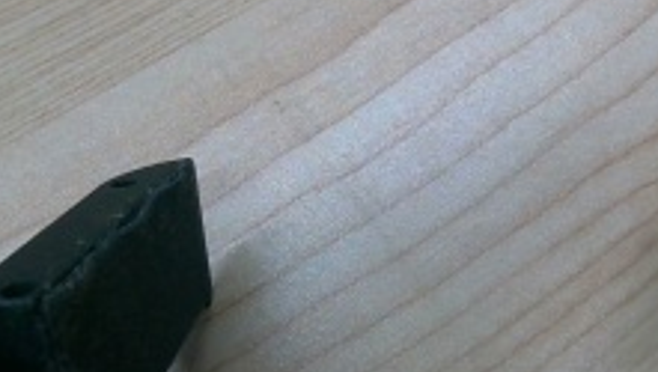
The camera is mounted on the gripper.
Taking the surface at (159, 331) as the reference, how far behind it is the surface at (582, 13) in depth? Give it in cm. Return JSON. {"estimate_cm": 3.6}
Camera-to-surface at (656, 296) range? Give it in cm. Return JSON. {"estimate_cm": 9.2}
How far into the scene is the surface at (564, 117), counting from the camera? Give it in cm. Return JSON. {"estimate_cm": 10.8}
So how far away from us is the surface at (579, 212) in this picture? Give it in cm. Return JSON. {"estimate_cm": 10.0}
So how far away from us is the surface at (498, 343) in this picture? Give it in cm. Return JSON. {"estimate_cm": 9.3}
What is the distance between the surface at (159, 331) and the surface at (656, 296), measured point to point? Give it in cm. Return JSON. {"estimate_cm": 7.1}
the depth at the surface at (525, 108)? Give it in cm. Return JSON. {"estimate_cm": 10.9}
